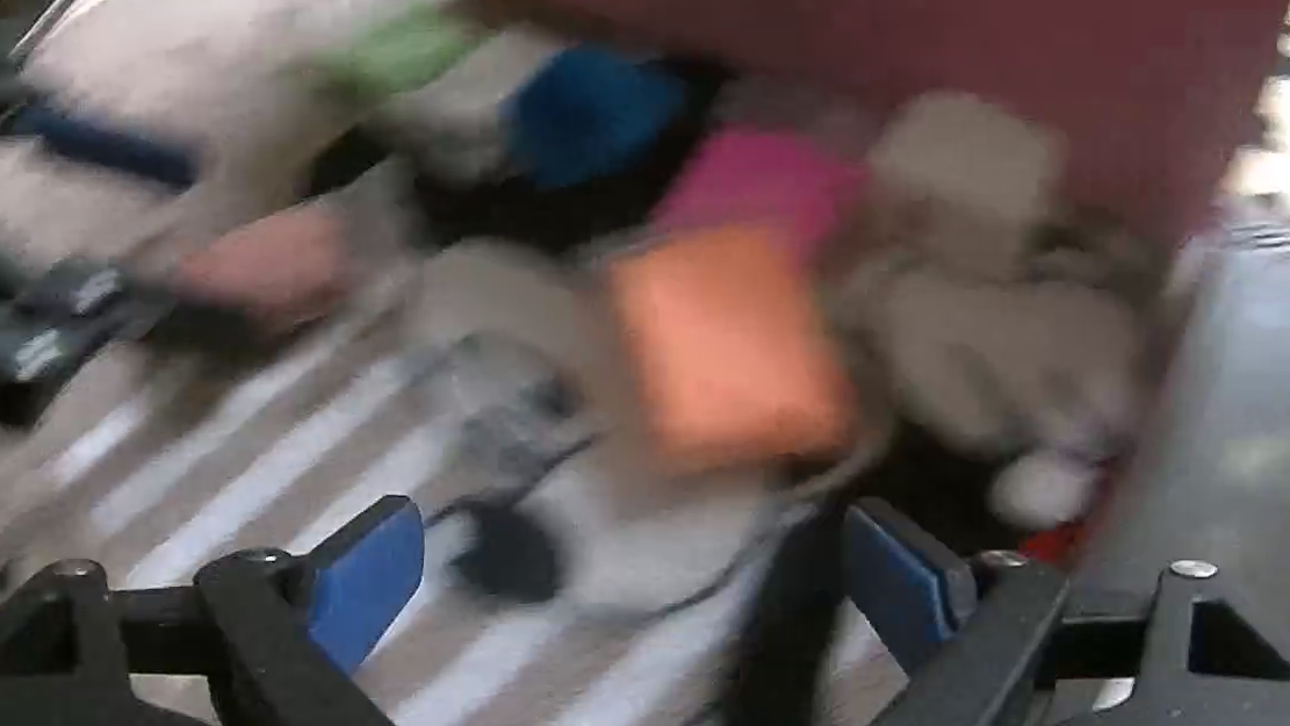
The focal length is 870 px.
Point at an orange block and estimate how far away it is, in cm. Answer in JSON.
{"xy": [741, 374], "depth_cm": 17.4}
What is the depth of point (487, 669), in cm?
15.4
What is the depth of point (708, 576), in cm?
16.4
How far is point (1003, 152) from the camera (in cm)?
21.1
